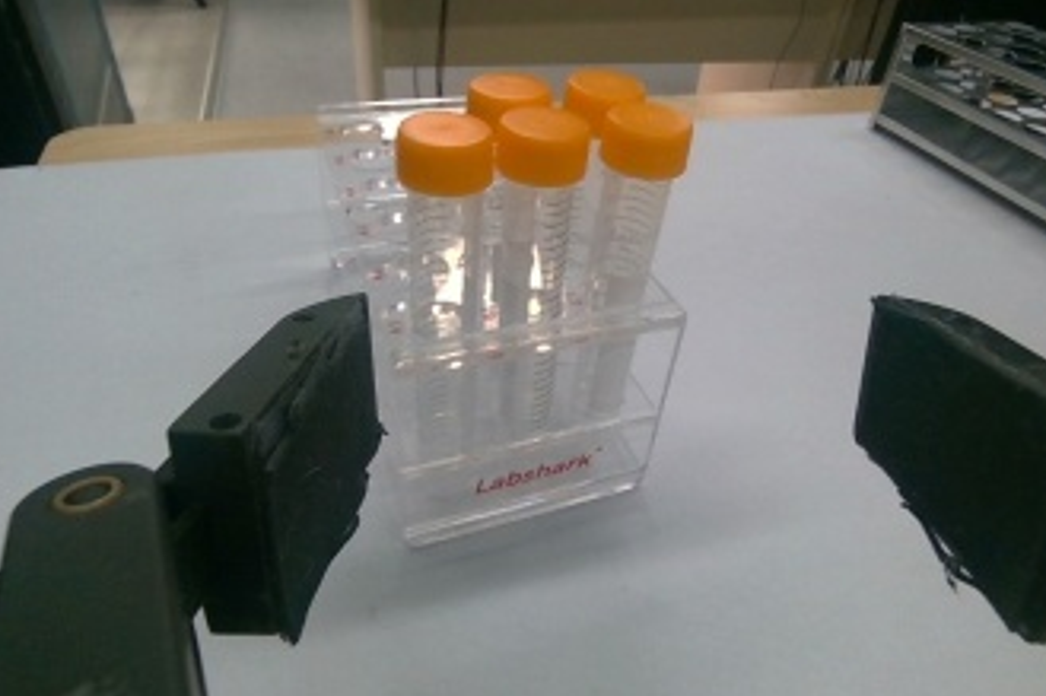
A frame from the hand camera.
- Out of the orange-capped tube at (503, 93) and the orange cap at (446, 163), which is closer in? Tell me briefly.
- It looks like the orange cap is nearer.
